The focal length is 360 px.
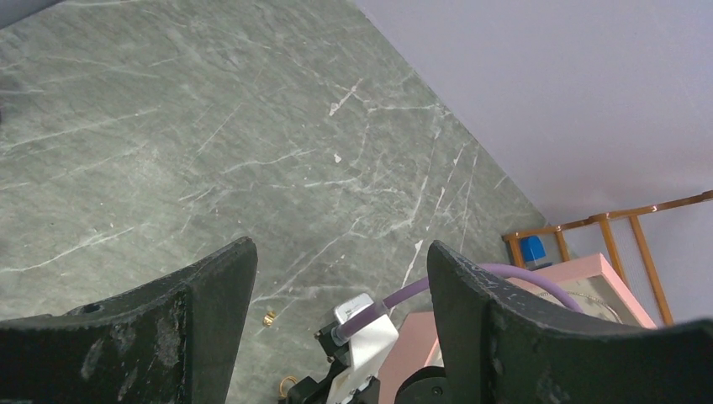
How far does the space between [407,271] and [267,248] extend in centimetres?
21.0

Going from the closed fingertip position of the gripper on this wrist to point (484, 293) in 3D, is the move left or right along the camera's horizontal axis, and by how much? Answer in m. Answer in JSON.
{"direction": "right", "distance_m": 0.038}

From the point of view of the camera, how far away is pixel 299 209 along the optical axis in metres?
0.45

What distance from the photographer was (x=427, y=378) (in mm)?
215

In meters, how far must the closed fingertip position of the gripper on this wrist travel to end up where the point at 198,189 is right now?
0.29

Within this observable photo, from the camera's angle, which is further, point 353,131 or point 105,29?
point 353,131

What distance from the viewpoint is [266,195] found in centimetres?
43.1

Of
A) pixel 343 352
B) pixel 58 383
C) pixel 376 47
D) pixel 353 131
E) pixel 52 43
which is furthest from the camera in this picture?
pixel 376 47

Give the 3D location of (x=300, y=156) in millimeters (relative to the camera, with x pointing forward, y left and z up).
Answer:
(473, 71, 61)

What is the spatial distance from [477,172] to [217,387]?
2.120 feet

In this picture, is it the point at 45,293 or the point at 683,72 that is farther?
the point at 683,72

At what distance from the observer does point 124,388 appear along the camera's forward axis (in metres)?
0.07

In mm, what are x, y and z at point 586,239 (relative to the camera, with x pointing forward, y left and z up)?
(724, -465, -71)

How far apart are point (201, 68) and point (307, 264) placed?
265mm

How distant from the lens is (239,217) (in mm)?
405

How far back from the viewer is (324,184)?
483 mm

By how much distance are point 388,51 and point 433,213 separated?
0.962 ft

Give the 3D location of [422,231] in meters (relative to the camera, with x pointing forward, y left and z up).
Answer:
(0.560, -0.103, -0.041)

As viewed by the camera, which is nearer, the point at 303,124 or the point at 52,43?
the point at 52,43

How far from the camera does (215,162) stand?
0.41m

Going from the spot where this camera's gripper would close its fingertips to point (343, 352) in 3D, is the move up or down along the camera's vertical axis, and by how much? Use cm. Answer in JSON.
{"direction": "down", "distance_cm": 8.6}

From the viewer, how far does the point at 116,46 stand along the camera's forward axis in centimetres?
38.1

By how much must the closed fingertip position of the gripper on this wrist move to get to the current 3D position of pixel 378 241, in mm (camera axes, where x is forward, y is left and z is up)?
(358, -38, -35)

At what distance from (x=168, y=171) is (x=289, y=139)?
6.00 inches

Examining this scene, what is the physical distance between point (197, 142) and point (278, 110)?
11.7cm

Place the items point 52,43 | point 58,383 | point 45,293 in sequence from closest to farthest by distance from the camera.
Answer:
point 58,383 < point 45,293 < point 52,43

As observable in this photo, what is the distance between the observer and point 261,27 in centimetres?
49.4
